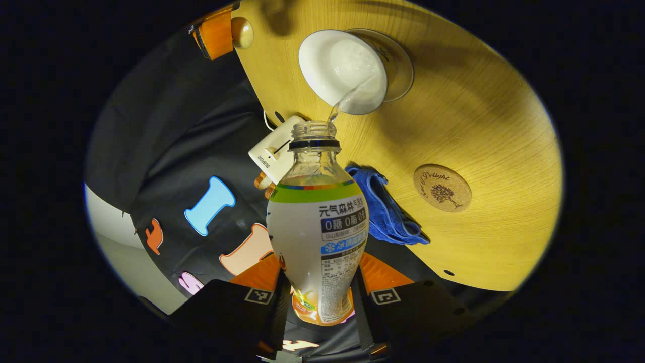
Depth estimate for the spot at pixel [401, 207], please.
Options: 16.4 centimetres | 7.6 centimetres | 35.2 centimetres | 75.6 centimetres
35.2 centimetres
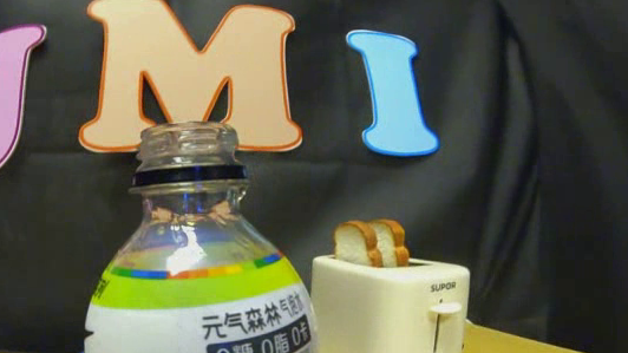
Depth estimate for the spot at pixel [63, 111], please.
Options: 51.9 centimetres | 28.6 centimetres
51.9 centimetres
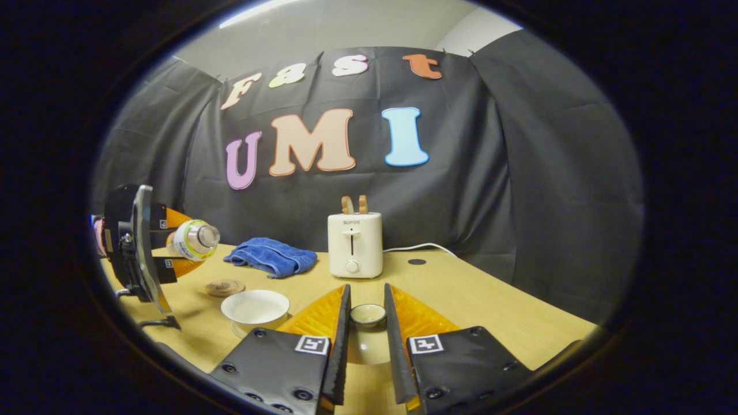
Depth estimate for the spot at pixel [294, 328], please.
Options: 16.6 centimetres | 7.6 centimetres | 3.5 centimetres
7.6 centimetres
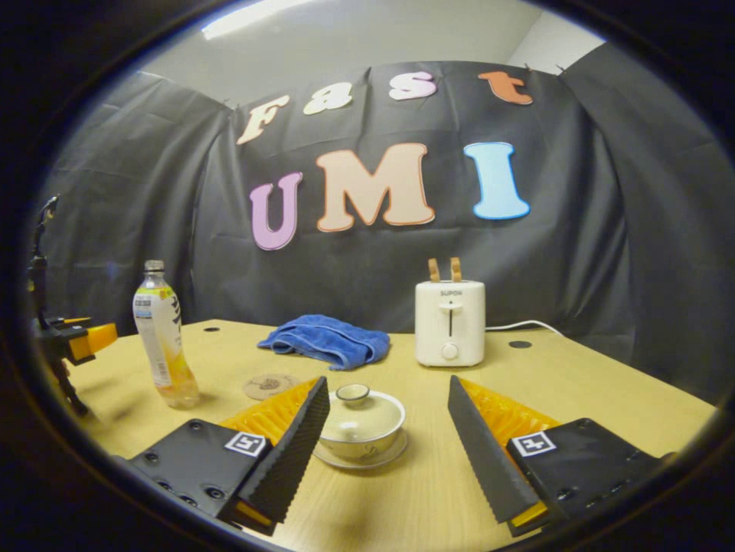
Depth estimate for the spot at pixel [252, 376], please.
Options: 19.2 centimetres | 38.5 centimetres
38.5 centimetres
